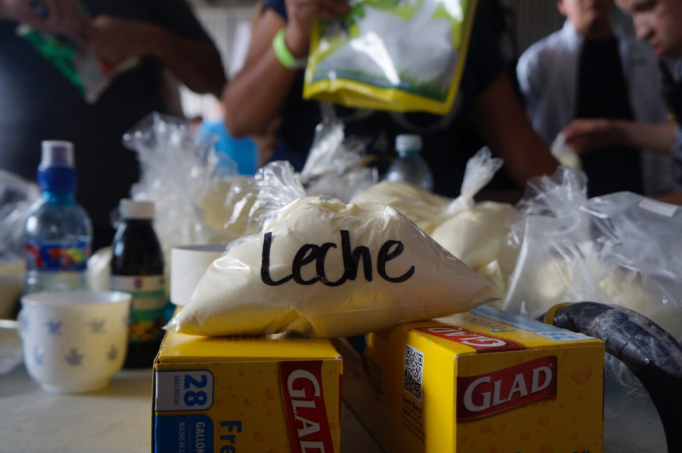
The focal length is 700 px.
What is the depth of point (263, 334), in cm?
47.6
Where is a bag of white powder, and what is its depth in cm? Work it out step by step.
Pixel: (329, 275)
Opposite edges: (195, 289), (481, 278)
Size in pixels = sqrt((481 - 195)**2 + (289 - 278)**2) = 286 px
Actual size ~ 19.3 cm
Depth = focal length * actual size / size in pixels = 700 * 19.3 / 286 = 47.2 cm
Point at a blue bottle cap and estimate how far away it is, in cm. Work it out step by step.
Pixel: (56, 166)
Opposite edges: (56, 140), (56, 190)
Size in pixels = 190 - 140 = 50 px
Actual size ~ 4.9 cm
Depth = focal length * actual size / size in pixels = 700 * 4.9 / 50 = 68.6 cm
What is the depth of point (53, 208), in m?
0.727
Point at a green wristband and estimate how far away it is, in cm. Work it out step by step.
Pixel: (285, 52)
Opposite edges: (275, 34), (298, 68)
Size in pixels = sqrt((298 - 275)**2 + (68 - 34)**2) = 41 px
Actual size ~ 5.2 cm
Depth = focal length * actual size / size in pixels = 700 * 5.2 / 41 = 88.8 cm
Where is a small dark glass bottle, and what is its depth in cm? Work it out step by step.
Pixel: (140, 280)
Opposite edges: (134, 200), (146, 365)
Size in pixels = sqrt((146 - 134)**2 + (365 - 200)**2) = 165 px
Actual size ~ 15.2 cm
Depth = focal length * actual size / size in pixels = 700 * 15.2 / 165 = 64.5 cm
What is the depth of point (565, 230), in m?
0.588
